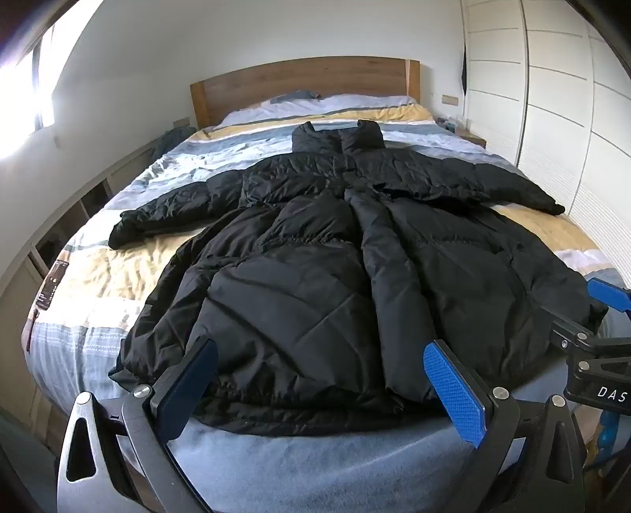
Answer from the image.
Is the long black puffer coat at column 335, row 268 out past 90 millimetres from the camera? Reply YES or NO.
YES
What depth does the camera see the surface at column 138, row 287 at? Roughly is fine.
343 millimetres
From the camera, how far is the wooden headboard at column 304, row 85? Roughly is fine.
1481 millimetres
Camera distance of the surface at column 435, row 401? Roughly is fine.
137 millimetres
Need the closer of the surface at column 403, row 168 and the surface at column 475, row 322 to the camera.
the surface at column 475, row 322
From where this photo was taken, how far away is the surface at column 273, row 251? Roughly is fine.
264 millimetres
What is the Euclidean distance between the long black puffer coat at column 335, row 268 and the surface at column 475, row 322? Roughly is fine.
136 millimetres
Find the depth of the surface at column 137, row 304. Roughly is fine.
315 millimetres
